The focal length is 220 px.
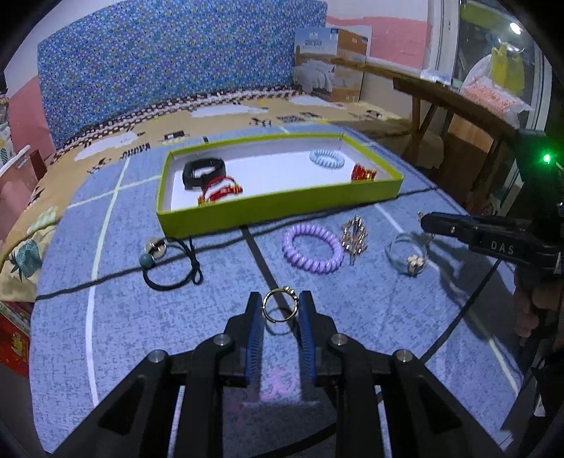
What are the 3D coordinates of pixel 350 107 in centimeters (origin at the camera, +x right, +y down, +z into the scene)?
(41.0, -77.3, 102.1)

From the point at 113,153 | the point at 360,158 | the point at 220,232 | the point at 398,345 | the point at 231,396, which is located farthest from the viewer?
the point at 113,153

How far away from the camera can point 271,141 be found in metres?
0.30

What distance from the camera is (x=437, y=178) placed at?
0.96 metres

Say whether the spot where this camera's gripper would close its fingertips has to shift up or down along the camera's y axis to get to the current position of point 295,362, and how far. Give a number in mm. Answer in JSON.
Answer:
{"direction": "down", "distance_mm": 39}

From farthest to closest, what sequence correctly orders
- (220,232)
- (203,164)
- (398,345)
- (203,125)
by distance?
(203,125) → (203,164) → (220,232) → (398,345)

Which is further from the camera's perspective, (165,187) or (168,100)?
(168,100)

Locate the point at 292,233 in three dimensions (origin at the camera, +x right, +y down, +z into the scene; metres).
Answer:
(0.012, -0.007, 0.188)

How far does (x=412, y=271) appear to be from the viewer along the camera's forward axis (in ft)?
0.55

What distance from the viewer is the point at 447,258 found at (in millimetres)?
185

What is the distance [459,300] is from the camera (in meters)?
0.15

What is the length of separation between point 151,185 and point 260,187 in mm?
154

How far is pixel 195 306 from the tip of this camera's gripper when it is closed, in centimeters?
6.2

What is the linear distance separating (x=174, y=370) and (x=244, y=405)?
64 mm

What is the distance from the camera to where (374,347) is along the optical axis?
0.12 meters

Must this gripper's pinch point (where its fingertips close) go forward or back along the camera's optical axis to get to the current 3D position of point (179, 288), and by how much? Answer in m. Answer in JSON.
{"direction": "forward", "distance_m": 0.021}

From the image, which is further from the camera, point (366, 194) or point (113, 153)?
point (113, 153)

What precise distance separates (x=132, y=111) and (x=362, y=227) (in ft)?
4.59

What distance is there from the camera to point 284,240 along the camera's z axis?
7.15 inches

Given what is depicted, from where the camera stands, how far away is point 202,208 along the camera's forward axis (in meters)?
0.17

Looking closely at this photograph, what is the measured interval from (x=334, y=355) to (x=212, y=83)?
1487 millimetres

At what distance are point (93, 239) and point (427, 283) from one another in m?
0.35

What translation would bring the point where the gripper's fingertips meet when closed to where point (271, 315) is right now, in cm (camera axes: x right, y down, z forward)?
(-0.5, 1.5, 1.1)

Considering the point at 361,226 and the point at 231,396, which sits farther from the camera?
the point at 361,226

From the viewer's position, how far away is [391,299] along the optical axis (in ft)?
0.50

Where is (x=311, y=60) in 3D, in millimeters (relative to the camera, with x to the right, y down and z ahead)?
(204, -1158, 1006)

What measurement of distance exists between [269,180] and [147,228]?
153mm
